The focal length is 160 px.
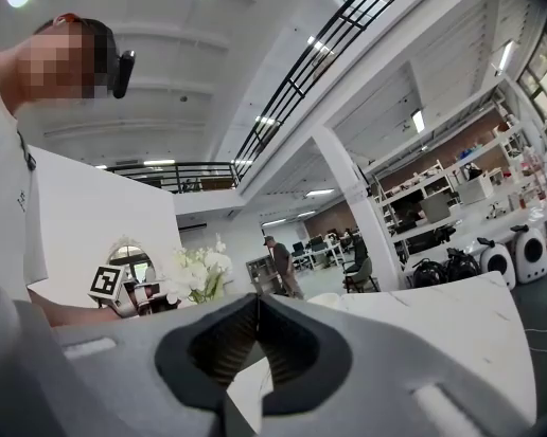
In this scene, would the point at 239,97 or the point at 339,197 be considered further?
the point at 339,197

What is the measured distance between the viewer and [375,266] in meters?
1.73

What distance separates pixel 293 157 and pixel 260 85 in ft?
13.09

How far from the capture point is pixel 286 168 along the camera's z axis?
2836 mm

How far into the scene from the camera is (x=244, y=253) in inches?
183.58

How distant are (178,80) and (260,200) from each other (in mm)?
4228

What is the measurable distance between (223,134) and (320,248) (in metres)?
4.98

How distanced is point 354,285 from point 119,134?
7.63 m

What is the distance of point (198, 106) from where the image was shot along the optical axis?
4.24 metres

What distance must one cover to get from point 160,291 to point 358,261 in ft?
11.21

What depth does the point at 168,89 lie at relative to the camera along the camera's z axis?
10.660 feet

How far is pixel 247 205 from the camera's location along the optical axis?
13.768ft

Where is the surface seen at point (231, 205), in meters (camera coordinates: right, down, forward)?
(-0.961, -0.295, 3.593)

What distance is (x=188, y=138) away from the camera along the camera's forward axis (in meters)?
5.25

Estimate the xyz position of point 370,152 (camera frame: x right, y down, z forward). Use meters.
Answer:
(2.579, -1.704, 3.785)

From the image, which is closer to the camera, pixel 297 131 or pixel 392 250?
pixel 392 250

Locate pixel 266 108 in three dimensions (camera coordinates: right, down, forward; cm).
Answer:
(-9.4, -219.7, 282.6)

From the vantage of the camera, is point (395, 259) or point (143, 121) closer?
point (395, 259)

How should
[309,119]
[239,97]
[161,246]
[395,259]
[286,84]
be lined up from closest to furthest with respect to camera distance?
[161,246]
[395,259]
[309,119]
[286,84]
[239,97]

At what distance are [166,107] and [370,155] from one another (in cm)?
620.3

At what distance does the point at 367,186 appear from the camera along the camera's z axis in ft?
5.54

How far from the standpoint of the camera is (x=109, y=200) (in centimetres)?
108.0

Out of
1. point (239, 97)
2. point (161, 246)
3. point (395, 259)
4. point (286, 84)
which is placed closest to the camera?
point (161, 246)
